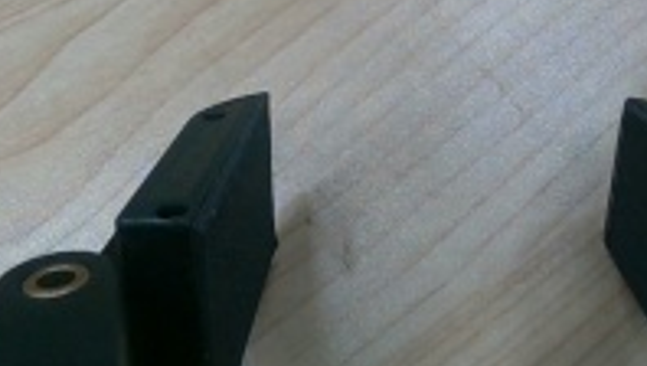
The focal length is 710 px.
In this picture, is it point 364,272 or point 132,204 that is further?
point 364,272

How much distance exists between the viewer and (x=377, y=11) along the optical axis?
12.8 centimetres

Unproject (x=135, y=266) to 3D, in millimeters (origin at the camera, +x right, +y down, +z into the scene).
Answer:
(-18, 8, 71)

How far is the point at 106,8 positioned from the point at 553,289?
3.69 inches

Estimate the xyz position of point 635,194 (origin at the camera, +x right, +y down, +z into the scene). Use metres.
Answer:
(0.039, 0.001, 0.086)

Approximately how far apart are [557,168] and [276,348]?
52mm

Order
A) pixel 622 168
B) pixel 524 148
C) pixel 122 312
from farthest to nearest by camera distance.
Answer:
pixel 524 148 > pixel 622 168 > pixel 122 312

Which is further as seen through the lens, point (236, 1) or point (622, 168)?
point (236, 1)

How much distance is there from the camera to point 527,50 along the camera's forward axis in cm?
12.1

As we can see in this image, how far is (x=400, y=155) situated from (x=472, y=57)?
2.3 centimetres

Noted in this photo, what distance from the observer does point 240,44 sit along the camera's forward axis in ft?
0.419

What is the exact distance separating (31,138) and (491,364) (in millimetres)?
84

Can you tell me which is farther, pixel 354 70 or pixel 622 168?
pixel 354 70

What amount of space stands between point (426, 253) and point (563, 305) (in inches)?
0.84

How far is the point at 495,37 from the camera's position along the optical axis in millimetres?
123

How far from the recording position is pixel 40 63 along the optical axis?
13.0cm

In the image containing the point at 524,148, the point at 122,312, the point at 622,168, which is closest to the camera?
the point at 122,312

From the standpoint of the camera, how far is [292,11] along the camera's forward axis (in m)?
0.129

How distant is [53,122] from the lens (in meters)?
0.125

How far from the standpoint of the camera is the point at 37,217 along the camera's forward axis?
118 mm

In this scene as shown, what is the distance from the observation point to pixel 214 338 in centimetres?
7.4

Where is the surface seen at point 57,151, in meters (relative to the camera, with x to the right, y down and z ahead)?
(-0.044, -0.005, 0.122)
